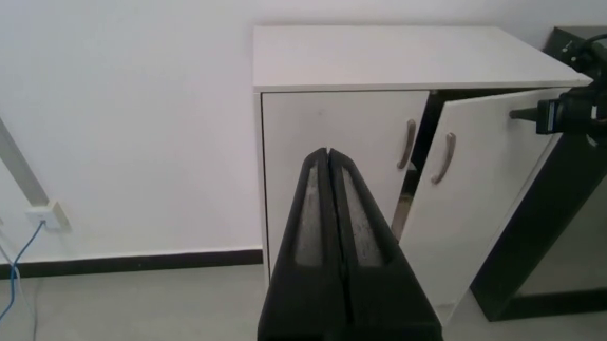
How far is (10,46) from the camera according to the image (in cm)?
73.1

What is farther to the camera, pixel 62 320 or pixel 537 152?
pixel 62 320

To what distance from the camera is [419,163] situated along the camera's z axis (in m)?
0.70

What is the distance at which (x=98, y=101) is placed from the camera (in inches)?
32.57

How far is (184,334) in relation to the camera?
1.09 m

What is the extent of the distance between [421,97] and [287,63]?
0.749ft

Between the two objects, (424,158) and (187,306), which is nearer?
(424,158)

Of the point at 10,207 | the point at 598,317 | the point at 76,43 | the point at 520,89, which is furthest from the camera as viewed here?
the point at 598,317

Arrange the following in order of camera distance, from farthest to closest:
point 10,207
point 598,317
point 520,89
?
1. point 598,317
2. point 10,207
3. point 520,89

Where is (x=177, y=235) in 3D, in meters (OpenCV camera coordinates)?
(-0.423, 0.220, 1.150)

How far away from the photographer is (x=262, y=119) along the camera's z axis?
526 millimetres

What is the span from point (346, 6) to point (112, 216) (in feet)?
2.98

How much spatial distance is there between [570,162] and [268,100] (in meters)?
0.74

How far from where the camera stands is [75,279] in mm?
1195

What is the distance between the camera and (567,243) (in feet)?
2.94

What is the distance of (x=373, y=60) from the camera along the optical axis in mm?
613

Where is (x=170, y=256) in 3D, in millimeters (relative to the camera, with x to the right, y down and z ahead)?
(-464, 298, 1189)

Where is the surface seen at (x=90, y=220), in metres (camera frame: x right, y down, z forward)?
(-0.665, 0.155, 1.059)

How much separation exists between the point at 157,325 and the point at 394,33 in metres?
1.10

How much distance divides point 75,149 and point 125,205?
0.728 feet

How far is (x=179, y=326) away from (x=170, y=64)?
2.688 feet

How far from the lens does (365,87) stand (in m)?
0.54
